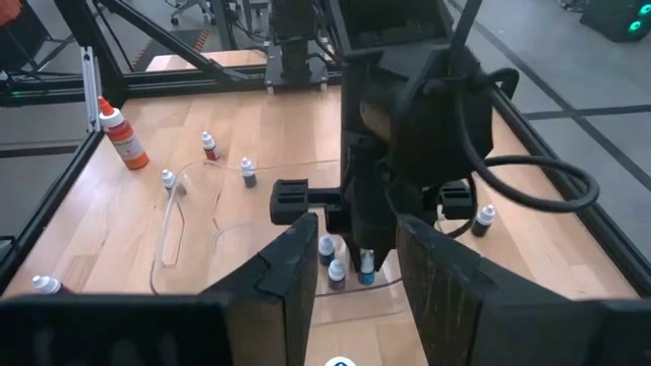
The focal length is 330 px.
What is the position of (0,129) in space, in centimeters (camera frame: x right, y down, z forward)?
(-206.1, -34.1, 207.1)

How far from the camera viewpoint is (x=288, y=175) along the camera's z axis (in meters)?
0.504

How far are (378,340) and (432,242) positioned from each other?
29.0cm

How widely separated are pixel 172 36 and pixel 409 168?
572 mm

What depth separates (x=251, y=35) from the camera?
238.7 centimetres

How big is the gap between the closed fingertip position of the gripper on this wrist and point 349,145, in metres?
0.155

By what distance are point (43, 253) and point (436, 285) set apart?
0.515 metres

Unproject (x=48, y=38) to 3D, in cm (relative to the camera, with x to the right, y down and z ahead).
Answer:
(-260.7, -136.3, 306.5)

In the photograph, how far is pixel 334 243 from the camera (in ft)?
1.237

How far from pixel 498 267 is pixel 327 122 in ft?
1.784

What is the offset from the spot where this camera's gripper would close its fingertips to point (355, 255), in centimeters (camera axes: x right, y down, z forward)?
(2.2, 6.1, 25.6)

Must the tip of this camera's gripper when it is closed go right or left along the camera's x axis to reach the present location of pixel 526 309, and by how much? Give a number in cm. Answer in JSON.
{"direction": "right", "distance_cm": 1.8}

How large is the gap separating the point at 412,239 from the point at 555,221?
1.445 feet

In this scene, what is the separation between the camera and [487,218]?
0.395 m

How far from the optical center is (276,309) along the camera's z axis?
5.8cm

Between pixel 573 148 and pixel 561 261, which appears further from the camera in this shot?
pixel 573 148

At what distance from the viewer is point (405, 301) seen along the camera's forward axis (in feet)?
1.181

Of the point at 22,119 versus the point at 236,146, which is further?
the point at 22,119

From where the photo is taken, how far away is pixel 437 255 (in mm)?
75

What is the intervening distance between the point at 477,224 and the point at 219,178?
1.207 feet

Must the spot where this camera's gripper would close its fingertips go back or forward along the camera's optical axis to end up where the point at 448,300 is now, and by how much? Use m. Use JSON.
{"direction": "back", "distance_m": 0.039}

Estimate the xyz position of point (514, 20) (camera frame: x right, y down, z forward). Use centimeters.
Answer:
(189.0, -163.8, 329.2)

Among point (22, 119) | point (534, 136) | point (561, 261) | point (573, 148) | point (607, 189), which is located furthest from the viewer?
point (22, 119)

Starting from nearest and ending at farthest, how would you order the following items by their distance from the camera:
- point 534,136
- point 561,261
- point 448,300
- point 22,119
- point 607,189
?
point 448,300
point 561,261
point 534,136
point 607,189
point 22,119

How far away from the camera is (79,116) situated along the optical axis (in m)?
2.169

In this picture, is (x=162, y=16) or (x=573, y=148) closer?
(x=573, y=148)

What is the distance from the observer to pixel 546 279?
0.373m
